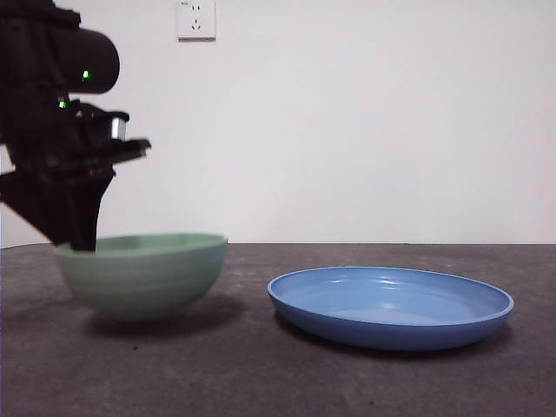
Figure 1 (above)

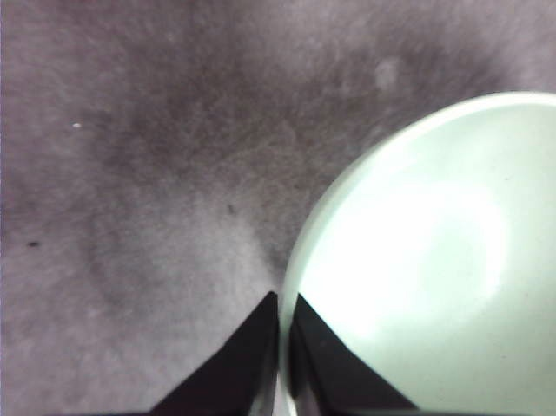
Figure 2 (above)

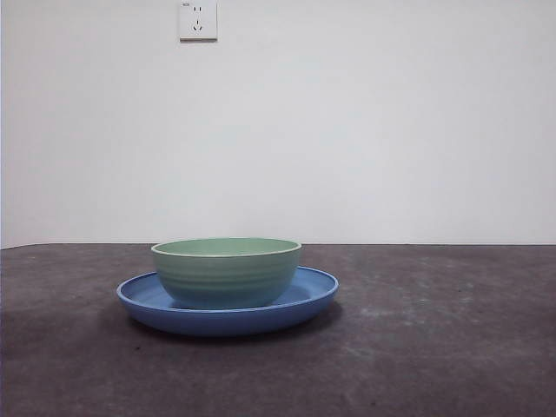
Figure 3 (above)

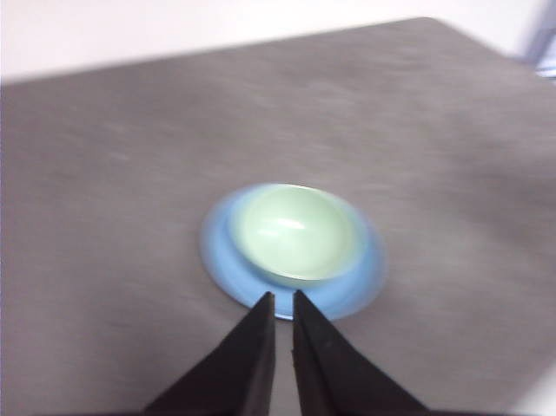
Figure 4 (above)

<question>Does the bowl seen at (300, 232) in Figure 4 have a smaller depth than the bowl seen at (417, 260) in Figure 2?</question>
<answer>no</answer>
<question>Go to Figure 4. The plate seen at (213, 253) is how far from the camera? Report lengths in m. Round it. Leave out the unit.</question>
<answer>0.47</answer>
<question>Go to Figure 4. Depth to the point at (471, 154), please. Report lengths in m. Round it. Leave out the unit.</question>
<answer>0.68</answer>
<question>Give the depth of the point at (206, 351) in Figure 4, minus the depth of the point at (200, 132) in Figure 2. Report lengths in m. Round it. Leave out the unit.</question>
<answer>0.23</answer>
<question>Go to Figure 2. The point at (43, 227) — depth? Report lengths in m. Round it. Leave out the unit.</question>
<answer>0.15</answer>
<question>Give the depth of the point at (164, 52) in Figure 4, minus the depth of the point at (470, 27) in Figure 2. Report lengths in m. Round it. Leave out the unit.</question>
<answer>0.64</answer>
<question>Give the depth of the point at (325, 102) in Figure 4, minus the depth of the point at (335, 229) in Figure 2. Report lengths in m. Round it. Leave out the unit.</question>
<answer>0.61</answer>
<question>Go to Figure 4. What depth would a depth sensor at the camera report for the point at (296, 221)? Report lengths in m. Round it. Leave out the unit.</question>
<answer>0.51</answer>
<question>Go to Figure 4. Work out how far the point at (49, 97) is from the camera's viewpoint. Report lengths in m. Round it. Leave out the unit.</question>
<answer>0.67</answer>
